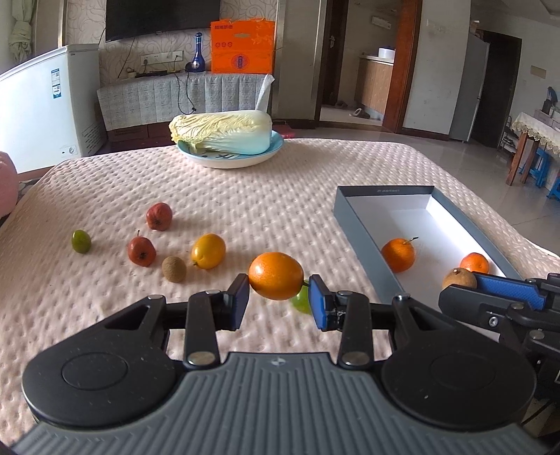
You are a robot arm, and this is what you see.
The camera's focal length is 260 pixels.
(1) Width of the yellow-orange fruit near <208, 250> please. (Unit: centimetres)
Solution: 3.3 centimetres
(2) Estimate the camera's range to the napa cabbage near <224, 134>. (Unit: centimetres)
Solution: 43.9 centimetres
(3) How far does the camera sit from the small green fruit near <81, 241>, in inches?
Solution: 9.6 inches
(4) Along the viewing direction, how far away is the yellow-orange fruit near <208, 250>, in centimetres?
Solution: 24.7 centimetres
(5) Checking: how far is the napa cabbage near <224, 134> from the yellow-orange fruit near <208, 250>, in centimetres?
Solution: 26.5 centimetres
